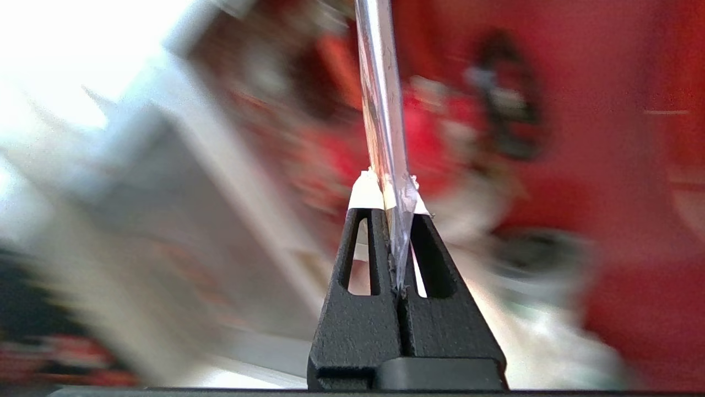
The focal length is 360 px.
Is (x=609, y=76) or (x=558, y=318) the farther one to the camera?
(x=558, y=318)

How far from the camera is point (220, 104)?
412 millimetres

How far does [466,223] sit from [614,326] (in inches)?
12.11

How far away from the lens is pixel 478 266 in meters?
0.423

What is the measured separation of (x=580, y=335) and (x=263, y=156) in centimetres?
48.0

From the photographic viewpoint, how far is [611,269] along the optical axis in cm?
44.0

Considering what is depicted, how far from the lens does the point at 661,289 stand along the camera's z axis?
16.77 inches

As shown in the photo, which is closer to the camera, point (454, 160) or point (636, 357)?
point (454, 160)

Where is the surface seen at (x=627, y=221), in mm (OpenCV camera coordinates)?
(302, 25, 398)

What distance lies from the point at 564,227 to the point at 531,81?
188mm

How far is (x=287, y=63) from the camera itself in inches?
15.19

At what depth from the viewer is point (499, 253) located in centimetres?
43.3

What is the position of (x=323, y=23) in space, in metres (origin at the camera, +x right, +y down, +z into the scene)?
(-0.031, -0.165, 0.335)

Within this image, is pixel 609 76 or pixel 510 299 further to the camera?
pixel 510 299

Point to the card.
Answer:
[380,100]

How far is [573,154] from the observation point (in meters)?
0.378

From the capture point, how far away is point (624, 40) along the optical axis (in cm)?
30.0

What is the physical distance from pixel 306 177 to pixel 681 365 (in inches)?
21.25
